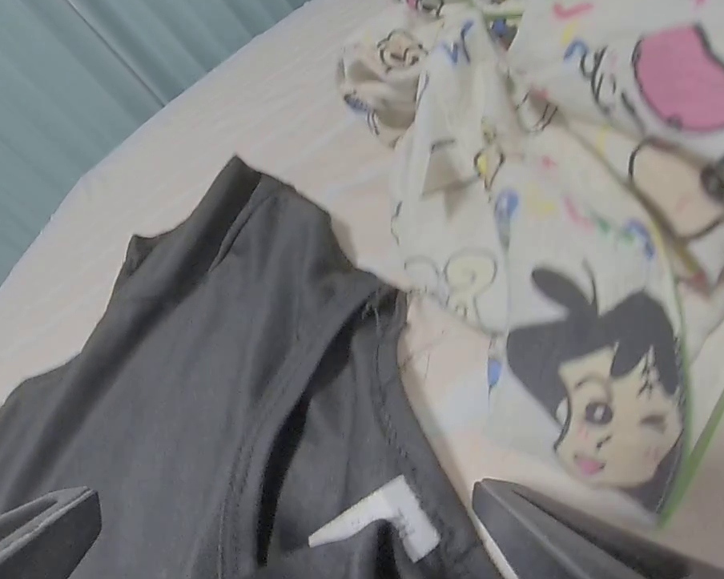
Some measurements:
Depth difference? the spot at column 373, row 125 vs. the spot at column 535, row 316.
14.2 centimeters
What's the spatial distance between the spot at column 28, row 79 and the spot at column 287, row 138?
164.3 centimeters
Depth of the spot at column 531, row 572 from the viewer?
7.1 centimeters
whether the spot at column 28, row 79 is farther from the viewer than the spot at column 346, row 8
yes
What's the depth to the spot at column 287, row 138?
33.3 centimeters
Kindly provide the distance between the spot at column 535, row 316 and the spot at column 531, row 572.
5.0 centimeters
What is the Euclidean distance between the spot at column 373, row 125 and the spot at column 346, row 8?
52.2 centimeters
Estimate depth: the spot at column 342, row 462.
12.3 centimeters
